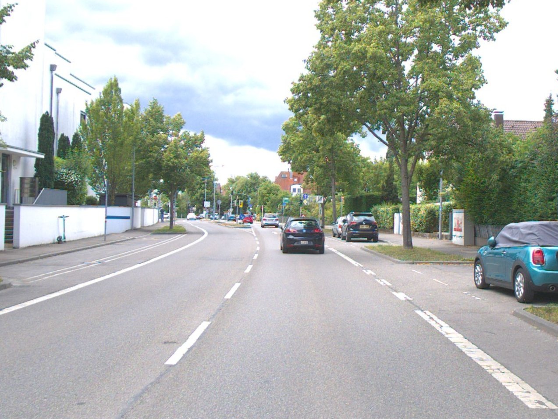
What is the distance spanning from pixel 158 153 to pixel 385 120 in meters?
28.5

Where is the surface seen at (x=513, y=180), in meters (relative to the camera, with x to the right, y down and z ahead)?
(8.89, -1.06, 26.32)

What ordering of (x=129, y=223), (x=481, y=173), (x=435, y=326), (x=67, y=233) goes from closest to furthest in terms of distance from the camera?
(x=435, y=326)
(x=481, y=173)
(x=67, y=233)
(x=129, y=223)

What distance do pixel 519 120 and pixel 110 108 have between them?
116 ft

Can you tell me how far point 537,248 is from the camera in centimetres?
1238

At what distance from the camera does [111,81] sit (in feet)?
176

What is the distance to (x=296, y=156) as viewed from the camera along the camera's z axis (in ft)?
194

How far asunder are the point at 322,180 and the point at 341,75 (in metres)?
30.5

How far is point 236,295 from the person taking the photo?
13742 millimetres

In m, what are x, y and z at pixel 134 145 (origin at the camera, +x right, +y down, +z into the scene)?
(-10.51, -4.41, 52.62)

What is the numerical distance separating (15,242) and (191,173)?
27.2 meters

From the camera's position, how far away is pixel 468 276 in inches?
694

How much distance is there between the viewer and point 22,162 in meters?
35.9

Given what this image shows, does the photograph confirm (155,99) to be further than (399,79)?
Yes

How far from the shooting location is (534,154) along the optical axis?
79.3ft

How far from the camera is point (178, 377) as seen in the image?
22.4ft

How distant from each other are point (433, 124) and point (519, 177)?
3706 mm

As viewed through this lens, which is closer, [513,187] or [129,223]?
[513,187]

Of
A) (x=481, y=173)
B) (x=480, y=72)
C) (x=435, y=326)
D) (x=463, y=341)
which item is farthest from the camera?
(x=481, y=173)

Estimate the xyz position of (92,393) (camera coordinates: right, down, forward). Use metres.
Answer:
(-1.61, 1.52, 6.24)

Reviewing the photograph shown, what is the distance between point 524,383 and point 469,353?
139 cm

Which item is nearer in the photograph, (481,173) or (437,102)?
(437,102)

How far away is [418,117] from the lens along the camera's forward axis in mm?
27372
